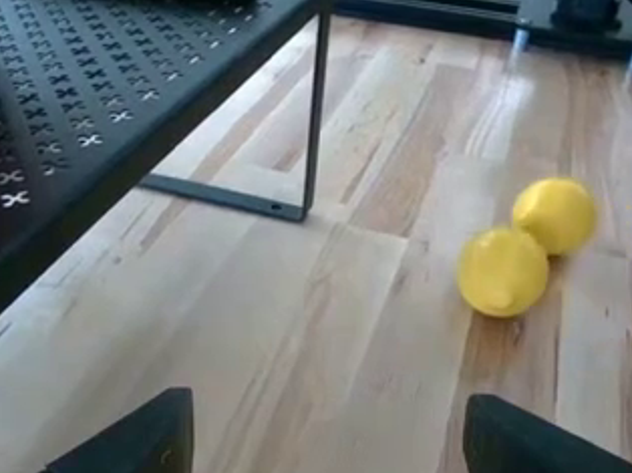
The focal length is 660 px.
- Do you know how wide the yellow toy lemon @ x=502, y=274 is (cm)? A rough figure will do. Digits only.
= 4
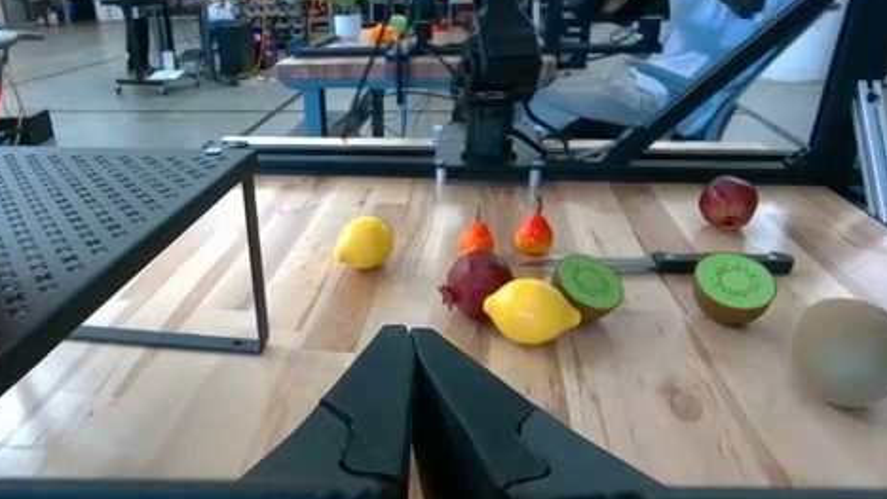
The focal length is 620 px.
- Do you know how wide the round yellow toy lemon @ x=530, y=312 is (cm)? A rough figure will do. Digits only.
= 4
